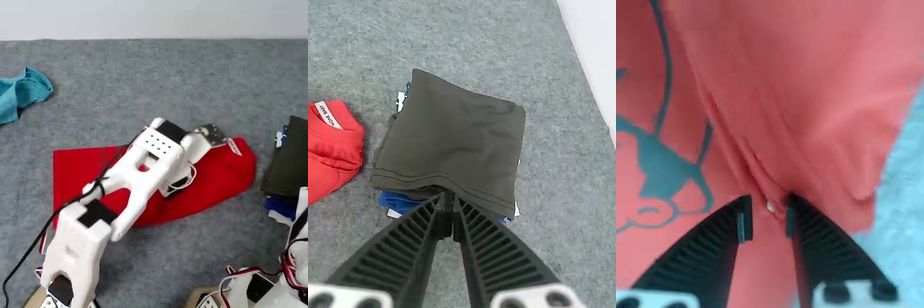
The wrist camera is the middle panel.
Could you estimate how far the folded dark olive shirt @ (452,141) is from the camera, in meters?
0.342 m.
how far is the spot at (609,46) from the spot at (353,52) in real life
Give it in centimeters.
42.6 cm.
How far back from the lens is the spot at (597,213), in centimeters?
43.6 cm.
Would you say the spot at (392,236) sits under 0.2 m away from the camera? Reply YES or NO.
YES.
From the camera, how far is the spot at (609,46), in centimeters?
50.7 cm.
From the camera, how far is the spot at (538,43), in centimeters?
53.5 cm.
